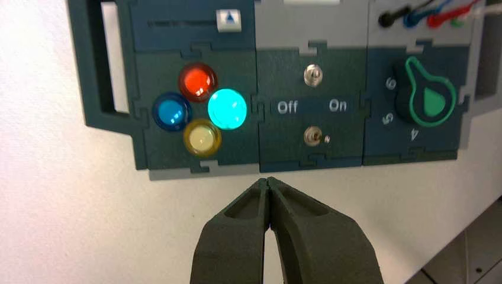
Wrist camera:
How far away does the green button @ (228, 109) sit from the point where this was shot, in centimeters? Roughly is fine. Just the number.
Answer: 22
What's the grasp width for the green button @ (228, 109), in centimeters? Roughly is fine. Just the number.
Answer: 3
